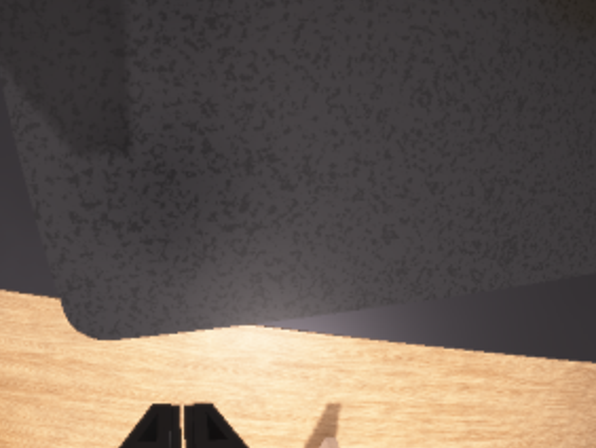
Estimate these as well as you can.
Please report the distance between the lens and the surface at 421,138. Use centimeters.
14.4

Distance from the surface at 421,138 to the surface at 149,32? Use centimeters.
8.4

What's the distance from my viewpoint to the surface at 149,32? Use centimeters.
11.2

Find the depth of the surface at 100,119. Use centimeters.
11.8

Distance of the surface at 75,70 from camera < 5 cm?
no

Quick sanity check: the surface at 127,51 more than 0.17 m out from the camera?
no

